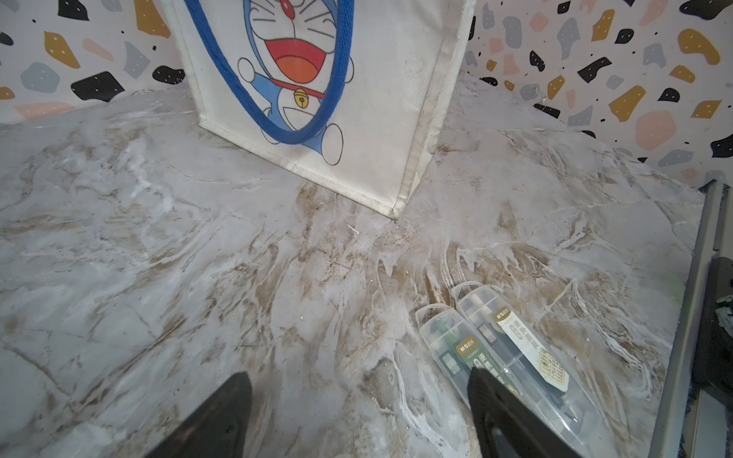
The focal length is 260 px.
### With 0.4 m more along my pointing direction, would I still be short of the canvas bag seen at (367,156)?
no

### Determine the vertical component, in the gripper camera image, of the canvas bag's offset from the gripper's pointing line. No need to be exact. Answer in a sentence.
In the wrist view, the vertical jog that puts the tool tip in line with the canvas bag is 0.04 m up.

